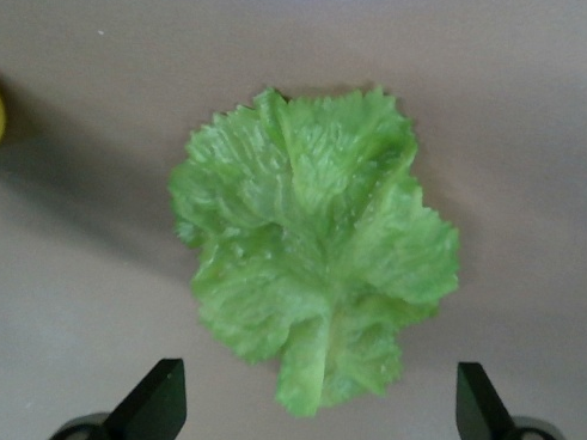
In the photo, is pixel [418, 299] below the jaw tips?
no

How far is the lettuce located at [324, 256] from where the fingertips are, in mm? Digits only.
44

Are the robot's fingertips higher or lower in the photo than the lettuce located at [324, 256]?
lower

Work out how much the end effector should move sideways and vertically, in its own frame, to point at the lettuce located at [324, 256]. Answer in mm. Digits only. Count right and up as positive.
(-1, 36)

